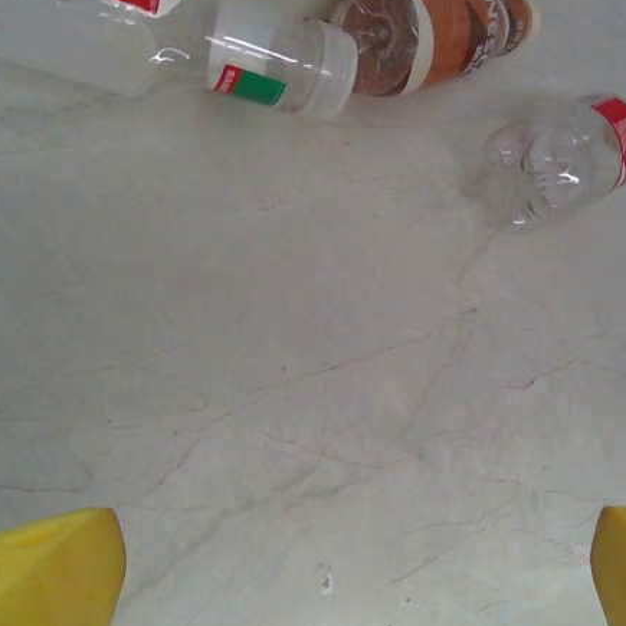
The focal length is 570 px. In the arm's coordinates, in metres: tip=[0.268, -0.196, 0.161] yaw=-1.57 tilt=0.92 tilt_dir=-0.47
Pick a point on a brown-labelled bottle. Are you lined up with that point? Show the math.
Brown-labelled bottle: at (423, 32)
Spot straight below the gripper: (160, 530)
Error right in the picture ≈ 0.079 m
Error up in the picture ≈ 0.213 m
Picture right, in the arm's axes = (cos(yaw), sin(yaw)) = (cos(-1.57), sin(-1.57)) = (0.001, -1.000)
Picture up, in the arm's axes = (-sin(yaw), cos(yaw)) = (1.000, 0.001)
Move = error right * picture right + error up * picture up = 0.079 * (0.001, -1.000) + 0.213 * (1.000, 0.001) = (0.213, -0.079) m
Goal = tip + move = (0.268, -0.196) + (0.213, -0.079) = (0.481, -0.275) m
Length of the move = sqrt(0.213^2 + (-0.079)^2) = 0.227 m
Lined up (within 0.02 m)? 0.227 >= 0.02, so no
